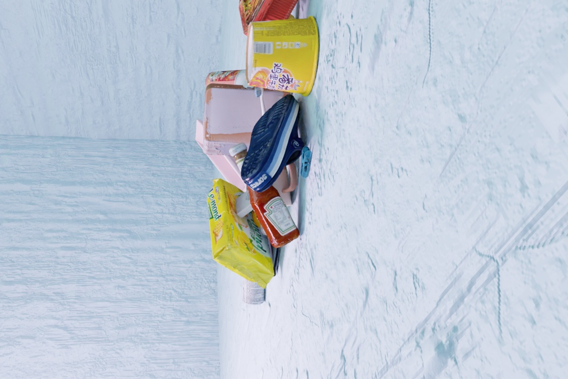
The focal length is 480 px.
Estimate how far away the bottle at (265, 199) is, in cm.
90.2
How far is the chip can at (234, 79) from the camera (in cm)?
122.9
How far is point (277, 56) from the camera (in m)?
0.795
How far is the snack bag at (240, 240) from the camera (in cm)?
110.3
